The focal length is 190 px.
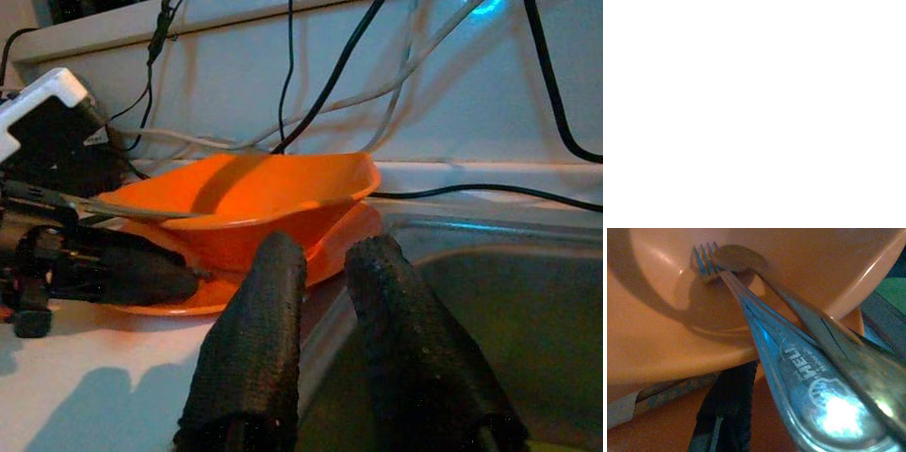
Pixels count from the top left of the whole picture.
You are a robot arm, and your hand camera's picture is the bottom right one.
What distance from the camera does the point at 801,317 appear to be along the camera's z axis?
68mm

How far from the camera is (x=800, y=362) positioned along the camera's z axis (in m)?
0.059

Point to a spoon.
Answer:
(739,257)

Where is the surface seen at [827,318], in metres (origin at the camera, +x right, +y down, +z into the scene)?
(0.024, -0.007, 0.065)

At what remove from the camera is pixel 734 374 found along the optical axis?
71mm

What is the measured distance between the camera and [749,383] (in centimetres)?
7.1

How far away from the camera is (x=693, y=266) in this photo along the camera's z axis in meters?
0.144

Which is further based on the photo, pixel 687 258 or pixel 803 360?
pixel 687 258

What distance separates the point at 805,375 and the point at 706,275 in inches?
4.43

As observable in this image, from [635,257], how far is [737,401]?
4.97 inches

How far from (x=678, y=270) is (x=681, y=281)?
0.011 metres

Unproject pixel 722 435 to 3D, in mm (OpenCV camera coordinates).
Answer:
(-11, 30, 58)

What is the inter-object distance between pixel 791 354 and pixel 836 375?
1.5cm

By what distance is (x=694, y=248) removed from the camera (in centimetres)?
14.2

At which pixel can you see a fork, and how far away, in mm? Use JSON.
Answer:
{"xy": [708, 258], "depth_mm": 142}

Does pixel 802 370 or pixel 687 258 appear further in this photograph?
pixel 687 258

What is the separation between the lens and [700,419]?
61 millimetres

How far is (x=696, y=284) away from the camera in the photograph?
0.456 ft
